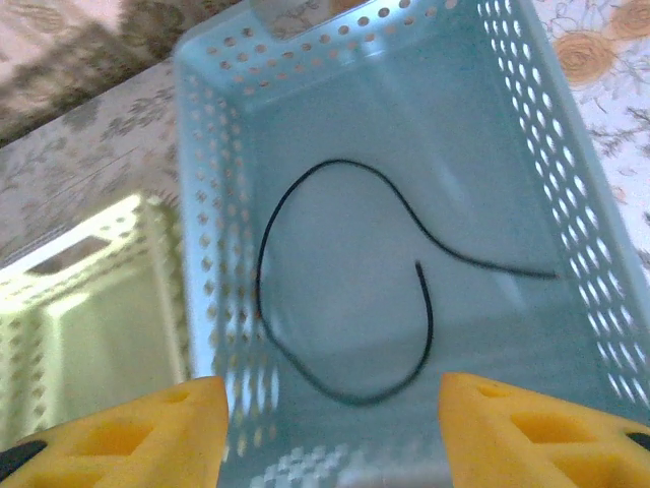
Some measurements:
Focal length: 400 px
Input: sideways move needed to align with the basket at (445, 96)? Reply in plain English.
Output: For the basket at (445, 96): 8.2 cm to the right.
Input: In the wrist camera image, does the gripper need to move up or down to point straight at the basket at (445, 96)? Reply in plain English.
Output: Up, as the camera sees it.
Input: The basket at (445, 96) — how far ahead of the fingertips along the approach axis? Reply in plain English.
Output: It's 22.3 cm.
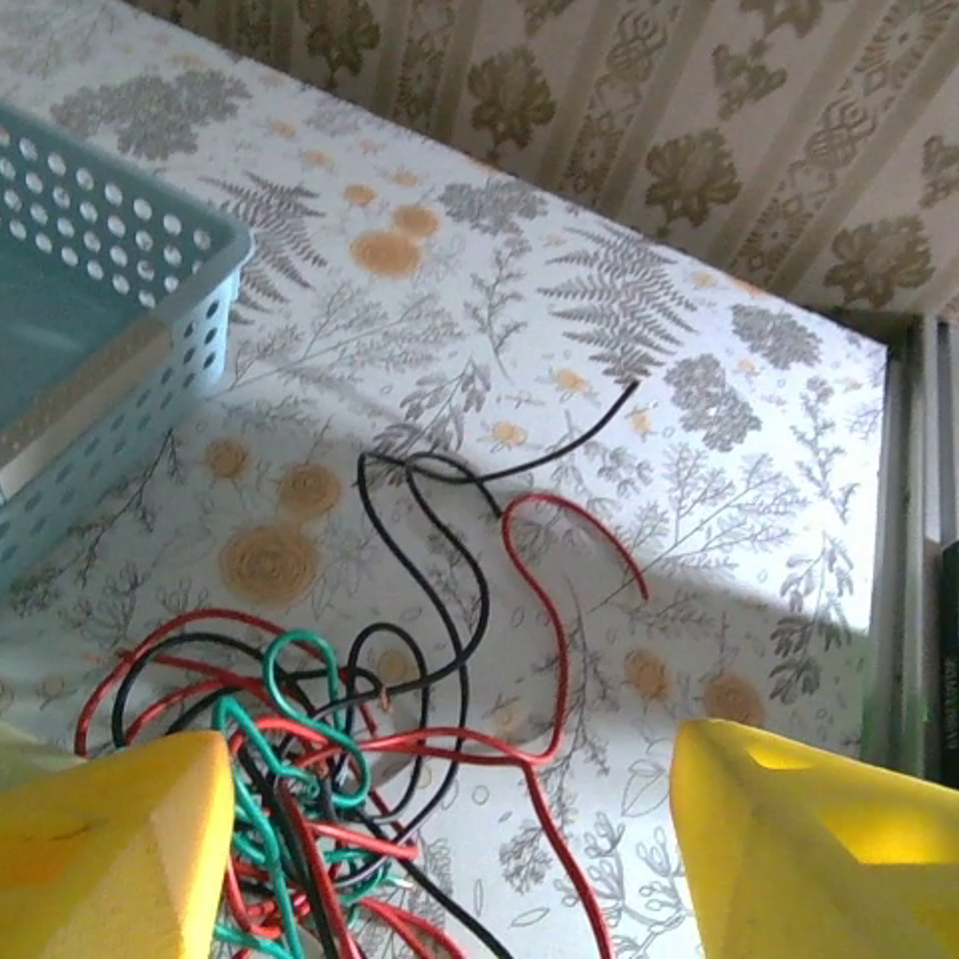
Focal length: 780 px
Input: sideways move needed to align with the tray at (10, 314)? Reply in plain English.
Output: For the tray at (10, 314): 20.0 cm to the left.
Input: The tray at (10, 314) — how far ahead of the fingertips along the approach axis? Reply in plain English.
Output: It's 28.6 cm.
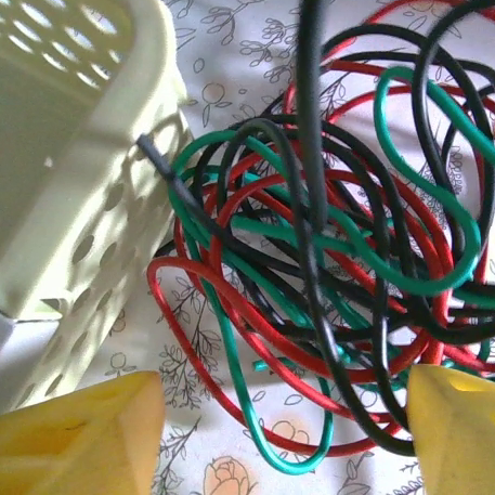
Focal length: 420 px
Input: sideways move needed to align with the perforated pale-yellow basket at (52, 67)? Reply in plain English.
Output: For the perforated pale-yellow basket: 8.5 cm to the left.
Input: The perforated pale-yellow basket — how far ahead of the fingertips along the approach axis? Reply in plain English.
Output: It's 9.7 cm.
